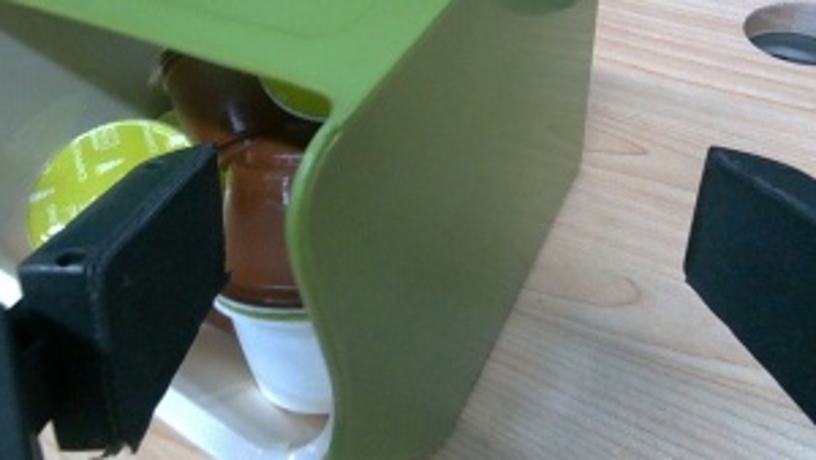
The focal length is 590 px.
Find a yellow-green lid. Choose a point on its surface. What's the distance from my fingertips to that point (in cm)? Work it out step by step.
Where the fingertips would meet: pixel (442, 197), depth ~ 11.2 cm
Yellow-green lid: pixel (93, 175), depth ~ 17.8 cm
Forward = object depth - fingertip depth = 17.8 - 11.2 = 6.6 cm
Right of the fingertips ~ -10.0 cm
Down from the fingertips ~ -0.2 cm
Total distance = sqrt(forward**2 + right**2 + down**2) = sqrt(6.6**2 + (-10.0)**2 + (-0.2)**2) = 12.0 cm
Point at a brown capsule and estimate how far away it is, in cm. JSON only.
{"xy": [257, 221], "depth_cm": 12.8}
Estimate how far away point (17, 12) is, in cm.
16.0
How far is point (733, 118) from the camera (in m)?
0.237
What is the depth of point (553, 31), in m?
0.145
